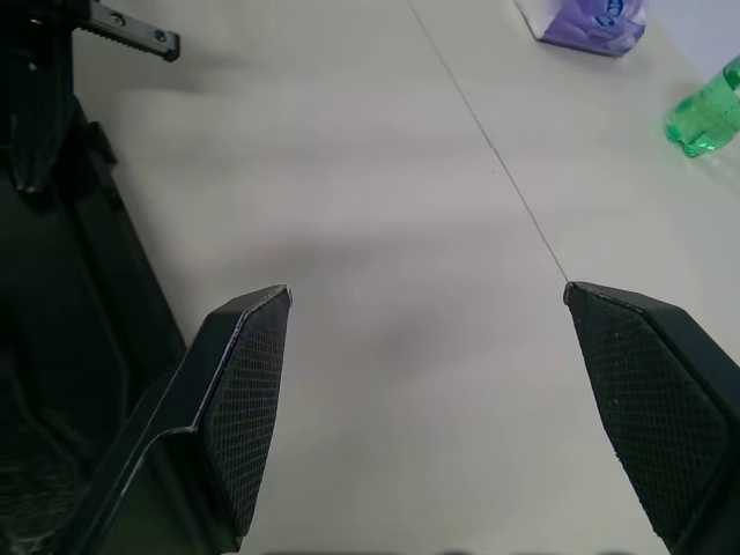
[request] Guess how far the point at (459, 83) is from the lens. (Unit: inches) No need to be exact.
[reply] Roughly 16 in
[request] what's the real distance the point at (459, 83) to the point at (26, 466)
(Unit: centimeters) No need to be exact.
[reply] Roughly 41 cm
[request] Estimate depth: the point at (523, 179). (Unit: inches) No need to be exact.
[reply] Roughly 15 in
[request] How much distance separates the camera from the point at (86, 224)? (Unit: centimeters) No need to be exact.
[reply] Roughly 23 cm
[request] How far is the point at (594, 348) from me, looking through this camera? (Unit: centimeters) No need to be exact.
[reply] Roughly 9 cm
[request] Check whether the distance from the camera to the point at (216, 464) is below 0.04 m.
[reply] No
